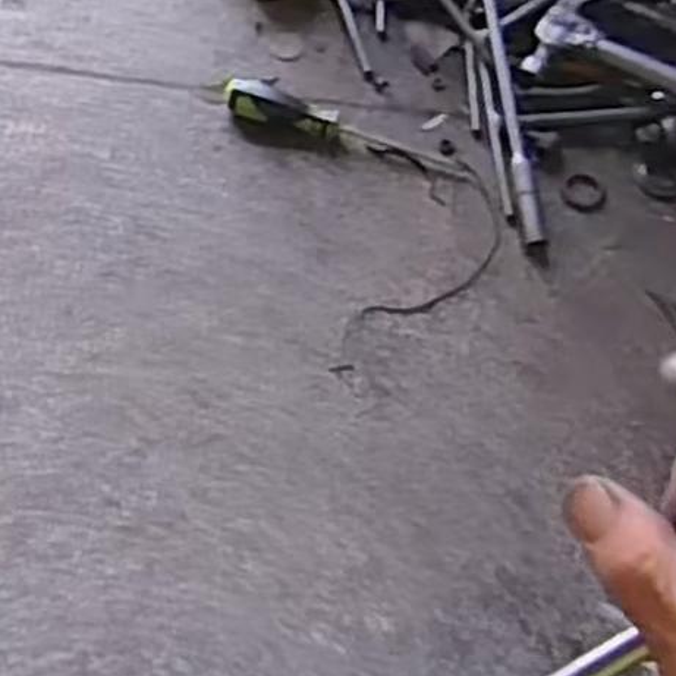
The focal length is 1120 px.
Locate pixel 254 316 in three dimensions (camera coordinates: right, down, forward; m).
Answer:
(-0.071, -0.019, 0.942)

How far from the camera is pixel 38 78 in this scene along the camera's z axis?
1.032 metres

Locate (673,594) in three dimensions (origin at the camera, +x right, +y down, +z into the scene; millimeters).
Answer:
(81, 62, 290)

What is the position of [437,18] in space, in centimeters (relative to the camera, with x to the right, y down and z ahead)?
(9.9, -31.9, 110.4)

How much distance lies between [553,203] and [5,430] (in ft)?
1.730

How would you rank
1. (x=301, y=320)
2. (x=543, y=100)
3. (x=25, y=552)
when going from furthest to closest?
1. (x=543, y=100)
2. (x=301, y=320)
3. (x=25, y=552)

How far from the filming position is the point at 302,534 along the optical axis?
859 millimetres

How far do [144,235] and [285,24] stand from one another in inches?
11.48

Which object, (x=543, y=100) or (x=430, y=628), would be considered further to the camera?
(x=543, y=100)

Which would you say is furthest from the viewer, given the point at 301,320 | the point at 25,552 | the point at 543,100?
the point at 543,100

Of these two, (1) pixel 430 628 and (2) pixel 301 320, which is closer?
(1) pixel 430 628

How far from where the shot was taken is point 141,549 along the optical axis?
2.751ft

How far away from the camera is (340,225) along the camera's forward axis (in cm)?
99.8

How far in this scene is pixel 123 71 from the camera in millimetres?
1045

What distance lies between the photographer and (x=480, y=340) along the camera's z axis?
38.02 inches

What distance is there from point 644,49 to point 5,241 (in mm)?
624

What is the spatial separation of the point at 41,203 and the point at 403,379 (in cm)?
35.1

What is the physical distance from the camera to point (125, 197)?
3.211ft

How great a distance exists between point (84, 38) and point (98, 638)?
0.574 meters

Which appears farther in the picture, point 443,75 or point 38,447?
point 443,75

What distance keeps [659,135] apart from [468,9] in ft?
0.715

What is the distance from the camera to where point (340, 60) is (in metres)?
1.084

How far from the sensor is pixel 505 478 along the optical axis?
2.974 feet
